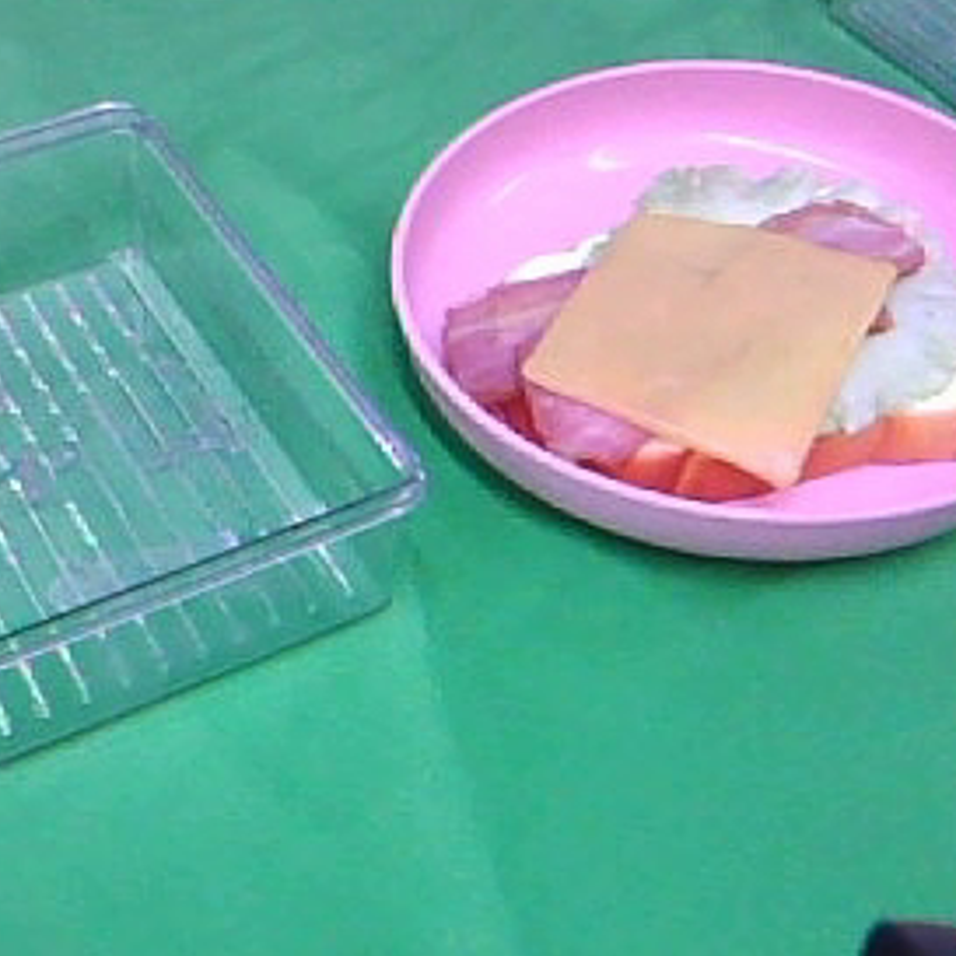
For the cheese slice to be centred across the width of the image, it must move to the left.
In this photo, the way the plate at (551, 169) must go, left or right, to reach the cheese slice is right.
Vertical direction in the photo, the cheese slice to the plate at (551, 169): up.
